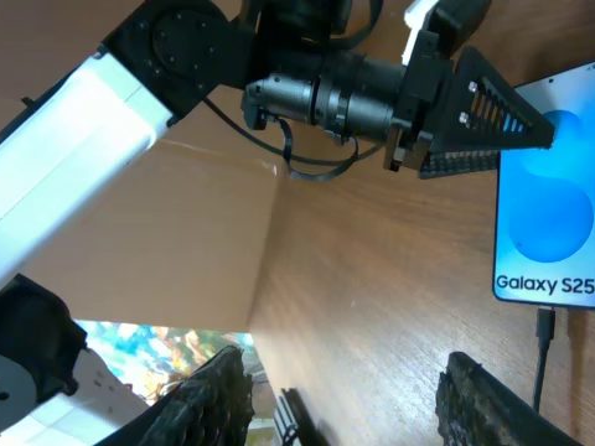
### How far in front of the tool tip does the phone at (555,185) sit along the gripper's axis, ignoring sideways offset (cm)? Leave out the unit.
18.4

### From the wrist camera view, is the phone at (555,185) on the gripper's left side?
no

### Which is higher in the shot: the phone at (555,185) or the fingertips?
the phone at (555,185)

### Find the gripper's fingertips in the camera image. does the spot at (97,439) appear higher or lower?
lower

